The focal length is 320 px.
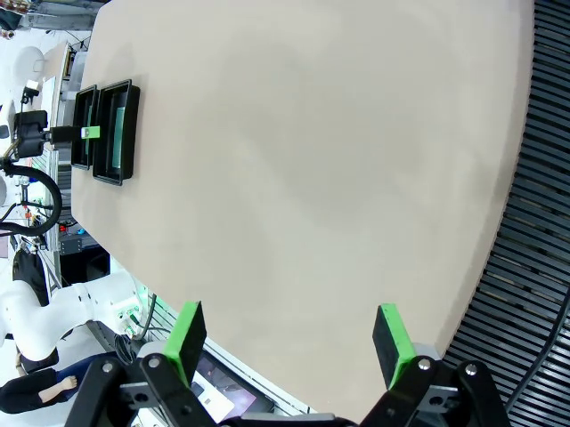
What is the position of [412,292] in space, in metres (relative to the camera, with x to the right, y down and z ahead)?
(0.119, 0.065, 0.274)

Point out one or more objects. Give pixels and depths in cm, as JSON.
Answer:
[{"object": "long black ribbed rack", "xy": [534, 222], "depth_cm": 18.9}]

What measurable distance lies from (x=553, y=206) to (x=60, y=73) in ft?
6.165

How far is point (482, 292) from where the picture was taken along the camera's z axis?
219mm

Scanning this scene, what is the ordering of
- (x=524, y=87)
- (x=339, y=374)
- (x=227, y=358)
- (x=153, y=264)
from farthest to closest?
(x=227, y=358), (x=153, y=264), (x=339, y=374), (x=524, y=87)

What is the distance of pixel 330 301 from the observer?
32.7 centimetres

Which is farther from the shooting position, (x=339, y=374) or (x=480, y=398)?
(x=339, y=374)

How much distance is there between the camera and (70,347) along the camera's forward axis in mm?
2578

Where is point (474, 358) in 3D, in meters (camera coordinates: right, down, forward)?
(0.164, 0.118, 0.223)

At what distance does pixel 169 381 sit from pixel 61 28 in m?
2.983

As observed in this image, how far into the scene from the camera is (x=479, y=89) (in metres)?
0.217

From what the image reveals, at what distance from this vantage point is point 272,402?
0.584 metres

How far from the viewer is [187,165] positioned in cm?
43.4

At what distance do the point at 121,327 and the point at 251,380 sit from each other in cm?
44.7

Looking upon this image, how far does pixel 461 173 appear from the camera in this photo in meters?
0.238

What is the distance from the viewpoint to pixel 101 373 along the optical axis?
8.1cm

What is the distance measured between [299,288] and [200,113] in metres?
0.265

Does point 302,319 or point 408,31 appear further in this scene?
point 302,319
